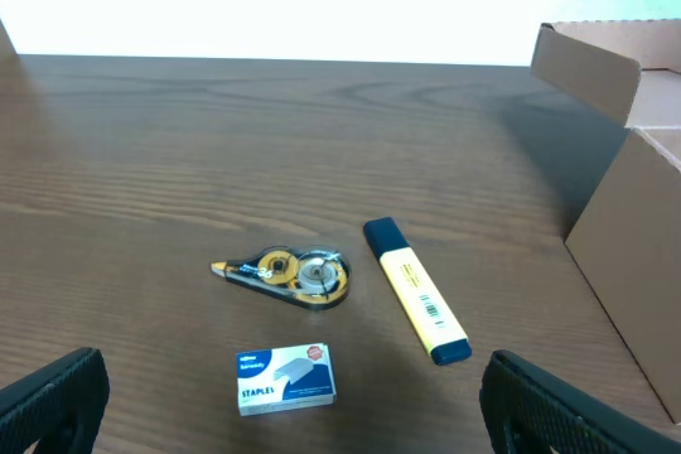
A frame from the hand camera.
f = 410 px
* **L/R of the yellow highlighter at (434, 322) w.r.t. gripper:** right
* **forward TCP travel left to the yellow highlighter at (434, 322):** 4.9in
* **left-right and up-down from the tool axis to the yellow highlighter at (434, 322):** 3.4in to the right and 3.4in down
